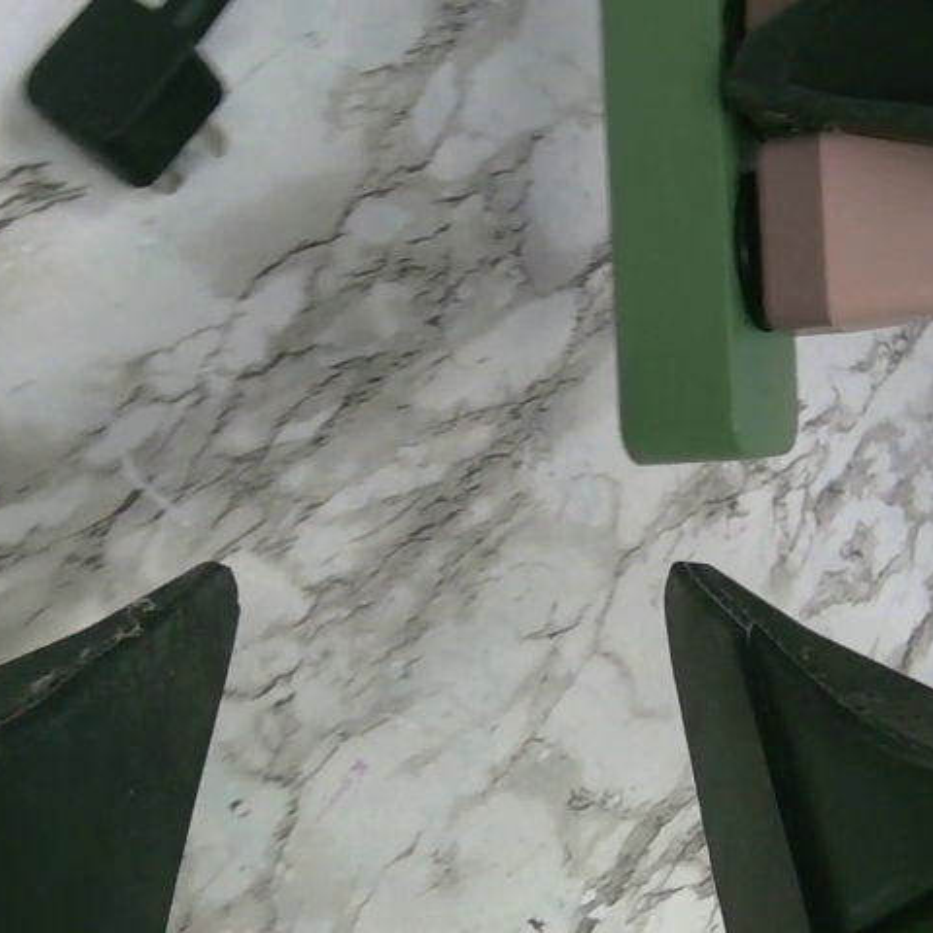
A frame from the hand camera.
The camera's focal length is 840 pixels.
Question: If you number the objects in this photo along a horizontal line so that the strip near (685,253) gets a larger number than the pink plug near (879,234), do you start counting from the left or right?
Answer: Right.

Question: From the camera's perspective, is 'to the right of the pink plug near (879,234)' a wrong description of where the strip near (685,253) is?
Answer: Yes.

